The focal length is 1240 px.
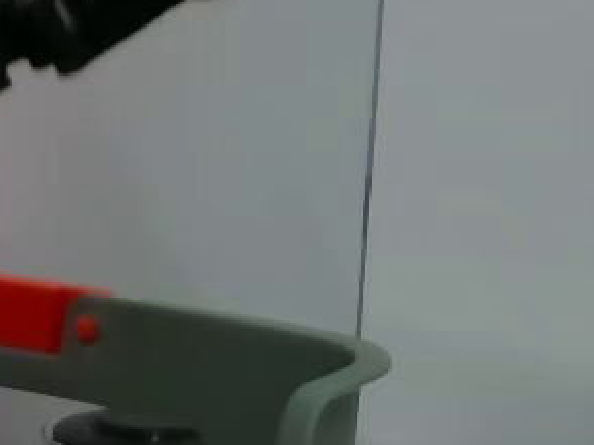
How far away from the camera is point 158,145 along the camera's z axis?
3.019ft

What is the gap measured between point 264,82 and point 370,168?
3.76 inches

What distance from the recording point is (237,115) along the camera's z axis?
2.945 feet

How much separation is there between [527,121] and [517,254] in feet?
0.297

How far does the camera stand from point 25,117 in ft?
1.893

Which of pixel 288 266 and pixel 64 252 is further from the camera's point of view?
pixel 288 266

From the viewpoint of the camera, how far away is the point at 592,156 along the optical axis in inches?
32.61

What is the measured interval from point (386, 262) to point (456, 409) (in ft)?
0.383

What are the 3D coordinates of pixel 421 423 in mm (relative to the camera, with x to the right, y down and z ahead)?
(90, 146, 889)

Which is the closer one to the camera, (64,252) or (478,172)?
(64,252)

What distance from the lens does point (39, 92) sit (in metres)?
0.583

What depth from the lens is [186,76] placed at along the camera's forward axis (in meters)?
0.907

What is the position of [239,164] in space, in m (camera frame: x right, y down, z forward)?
(-0.041, -0.042, 0.903)

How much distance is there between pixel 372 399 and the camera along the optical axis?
0.902 metres

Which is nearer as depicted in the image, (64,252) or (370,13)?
(64,252)

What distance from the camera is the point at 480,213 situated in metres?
0.860

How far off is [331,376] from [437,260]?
57.4 cm

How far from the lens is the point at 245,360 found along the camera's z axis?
0.381 meters

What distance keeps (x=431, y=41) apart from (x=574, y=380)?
25.3cm

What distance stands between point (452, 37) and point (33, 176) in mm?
370

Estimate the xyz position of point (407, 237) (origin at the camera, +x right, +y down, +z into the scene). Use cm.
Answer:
(7.8, 1.1, 88.1)
